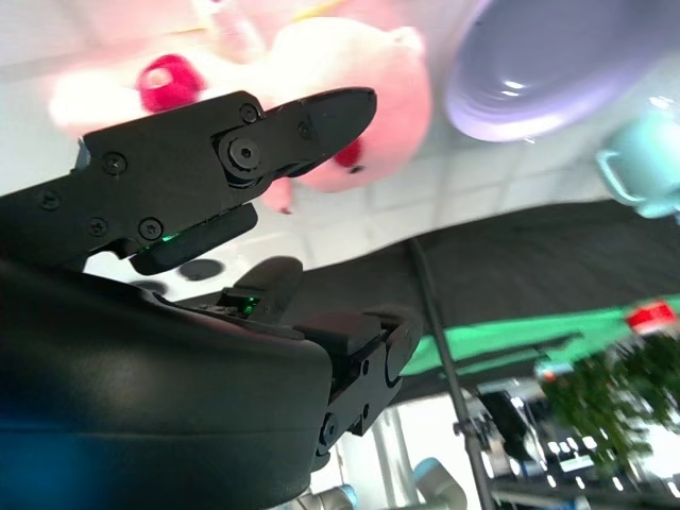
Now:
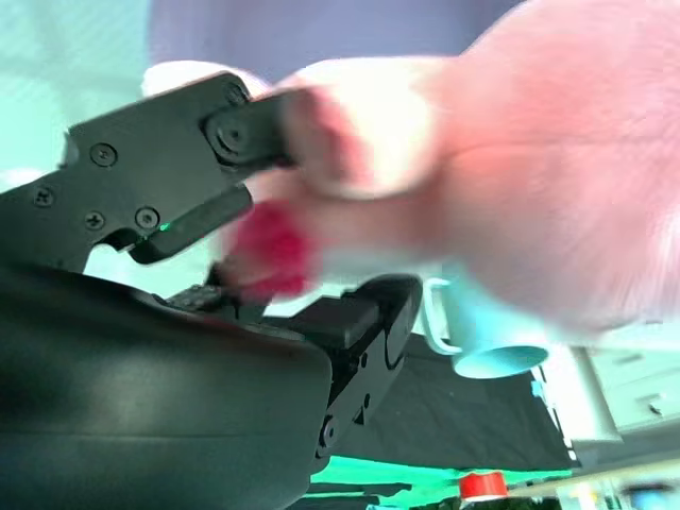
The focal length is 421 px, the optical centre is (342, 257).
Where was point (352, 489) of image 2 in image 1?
[527, 349]
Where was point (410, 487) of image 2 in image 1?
[581, 334]
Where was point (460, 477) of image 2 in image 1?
[627, 314]
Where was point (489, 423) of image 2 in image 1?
[643, 263]
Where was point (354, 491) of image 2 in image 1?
[529, 352]
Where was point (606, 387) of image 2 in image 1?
out of view
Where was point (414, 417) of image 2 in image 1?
[574, 275]
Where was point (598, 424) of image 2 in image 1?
out of view
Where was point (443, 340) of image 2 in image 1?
[624, 194]
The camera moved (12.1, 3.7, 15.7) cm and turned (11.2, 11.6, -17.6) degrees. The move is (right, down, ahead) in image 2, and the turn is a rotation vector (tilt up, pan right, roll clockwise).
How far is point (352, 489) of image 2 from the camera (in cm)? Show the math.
Same point in image 1: (527, 349)
Lens distortion: small
With the camera's turn undone = (527, 349) rotated by (-11.2, -11.6, 17.6) degrees = (394, 472)
Parallax in x = 394 - 352 = 42 px
Pixels from centre = 394 - 342 = 52 px
Depth = (focal length * move right - pixels from centre * move ahead) / parallax = (421 * 12.1 - 52 * 15.7) / 42 = (5094.1 - 816.4) / 42 = 4277.7 / 42 = 101.8 cm
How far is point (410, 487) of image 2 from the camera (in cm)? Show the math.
Same point in image 1: (581, 334)
Lens distortion: small
With the camera's turn undone = (581, 334) rotated by (-11.2, -11.6, 17.6) degrees = (447, 469)
Parallax in x = 447 - 410 = 37 px
Pixels from centre = 447 - 342 = 105 px
Depth = (focal length * move right - pixels from centre * move ahead) / parallax = (421 * 12.1 - 105 * 15.7) / 37 = (5094.1 - 1648.5) / 37 = 3445.6 / 37 = 93.1 cm
